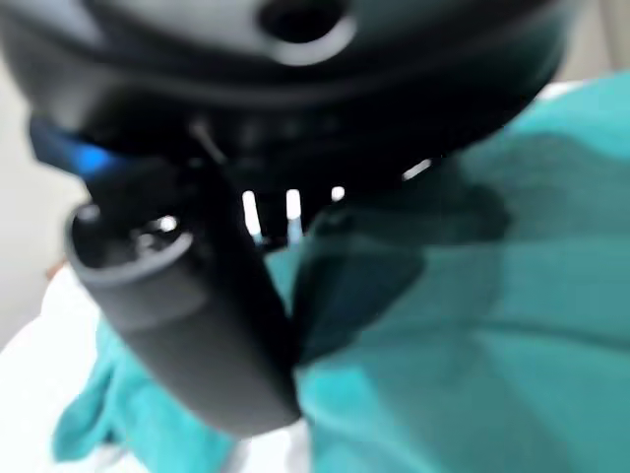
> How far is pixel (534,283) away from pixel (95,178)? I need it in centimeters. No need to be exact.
11 centimeters
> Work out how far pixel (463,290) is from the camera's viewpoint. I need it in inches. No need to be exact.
3 inches
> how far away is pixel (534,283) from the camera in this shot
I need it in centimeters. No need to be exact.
8 centimeters
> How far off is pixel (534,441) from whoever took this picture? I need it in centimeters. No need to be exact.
6 centimeters
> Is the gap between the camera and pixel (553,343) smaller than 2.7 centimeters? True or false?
False
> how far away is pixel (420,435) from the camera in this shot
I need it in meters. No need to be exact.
0.07 meters
